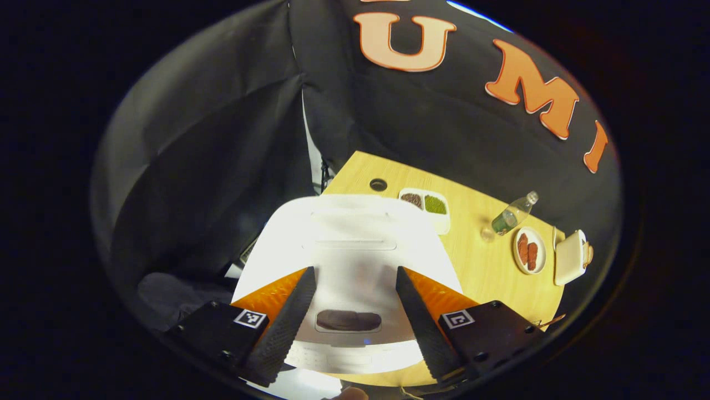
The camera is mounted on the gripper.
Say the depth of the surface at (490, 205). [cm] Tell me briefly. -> Maybe 52.9 cm.
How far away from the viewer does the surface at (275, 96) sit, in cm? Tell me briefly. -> Somewhere near 53.3 cm.
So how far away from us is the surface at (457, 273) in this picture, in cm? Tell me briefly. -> Estimated at 38.6 cm.
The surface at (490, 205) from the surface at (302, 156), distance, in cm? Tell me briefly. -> 94.8 cm
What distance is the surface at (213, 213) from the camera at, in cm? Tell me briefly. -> Somewhere near 50.6 cm.
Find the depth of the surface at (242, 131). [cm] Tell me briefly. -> Approximately 48.9 cm.
